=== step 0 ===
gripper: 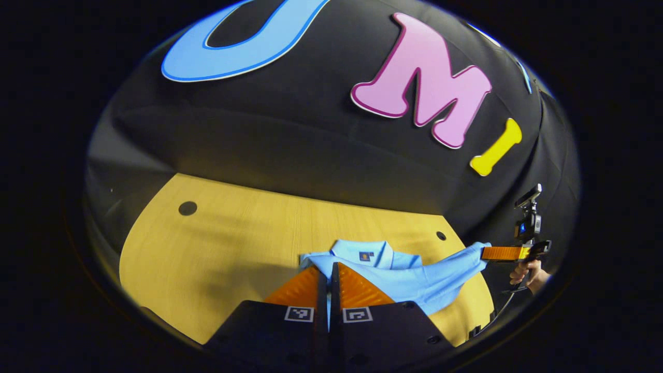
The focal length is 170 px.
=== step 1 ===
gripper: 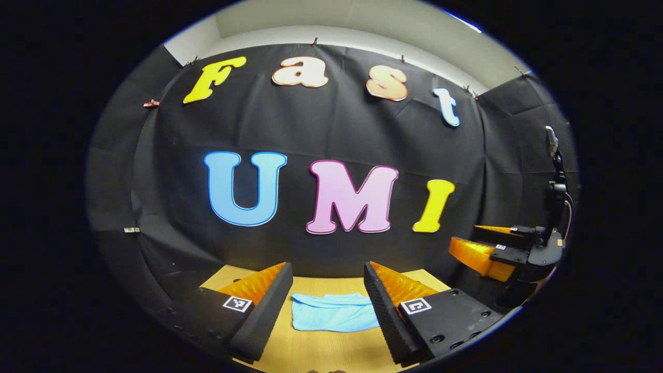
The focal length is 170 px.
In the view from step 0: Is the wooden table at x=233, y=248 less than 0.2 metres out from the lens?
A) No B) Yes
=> A) No
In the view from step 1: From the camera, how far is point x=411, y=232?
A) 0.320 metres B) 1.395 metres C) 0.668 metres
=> C) 0.668 metres
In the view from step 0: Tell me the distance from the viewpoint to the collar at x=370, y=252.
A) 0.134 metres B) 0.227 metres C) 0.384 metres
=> C) 0.384 metres
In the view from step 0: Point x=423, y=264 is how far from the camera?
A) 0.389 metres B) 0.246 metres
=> A) 0.389 metres
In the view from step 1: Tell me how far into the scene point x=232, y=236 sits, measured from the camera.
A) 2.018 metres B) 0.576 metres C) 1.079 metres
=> B) 0.576 metres
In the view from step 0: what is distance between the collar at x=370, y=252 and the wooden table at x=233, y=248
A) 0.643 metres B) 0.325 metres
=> B) 0.325 metres
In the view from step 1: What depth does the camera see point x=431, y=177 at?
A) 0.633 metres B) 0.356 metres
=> A) 0.633 metres
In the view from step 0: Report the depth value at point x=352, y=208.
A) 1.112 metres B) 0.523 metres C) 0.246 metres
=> B) 0.523 metres
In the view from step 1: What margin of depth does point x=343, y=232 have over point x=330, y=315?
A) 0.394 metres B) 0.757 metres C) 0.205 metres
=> C) 0.205 metres
